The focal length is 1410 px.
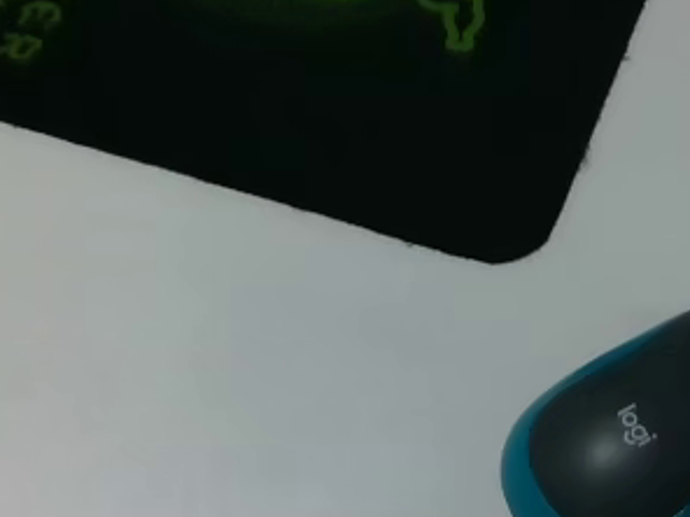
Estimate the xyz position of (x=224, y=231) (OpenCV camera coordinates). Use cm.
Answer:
(-3.6, -0.8, 42.6)

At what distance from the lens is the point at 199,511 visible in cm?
37.8

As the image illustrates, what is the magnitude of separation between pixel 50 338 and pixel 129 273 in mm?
29

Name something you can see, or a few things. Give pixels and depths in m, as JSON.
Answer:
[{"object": "mouse", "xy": [688, 443], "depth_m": 0.330}]

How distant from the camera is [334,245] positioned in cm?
41.8

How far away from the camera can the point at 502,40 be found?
45.1 cm

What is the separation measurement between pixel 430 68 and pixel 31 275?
0.137 metres

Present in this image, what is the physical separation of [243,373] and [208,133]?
8.6 centimetres

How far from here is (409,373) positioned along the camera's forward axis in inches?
15.42

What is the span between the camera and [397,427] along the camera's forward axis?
1.258ft

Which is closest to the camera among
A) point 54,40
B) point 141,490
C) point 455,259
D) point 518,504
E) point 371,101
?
point 518,504

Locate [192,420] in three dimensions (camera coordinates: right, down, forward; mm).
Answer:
(-42, 45, 393)

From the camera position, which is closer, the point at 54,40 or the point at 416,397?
the point at 416,397

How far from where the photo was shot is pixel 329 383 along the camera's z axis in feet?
1.292

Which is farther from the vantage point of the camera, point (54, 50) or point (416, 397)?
point (54, 50)

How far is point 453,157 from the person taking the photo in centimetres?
42.8

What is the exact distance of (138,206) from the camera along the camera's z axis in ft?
1.427

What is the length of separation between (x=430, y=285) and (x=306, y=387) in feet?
0.153
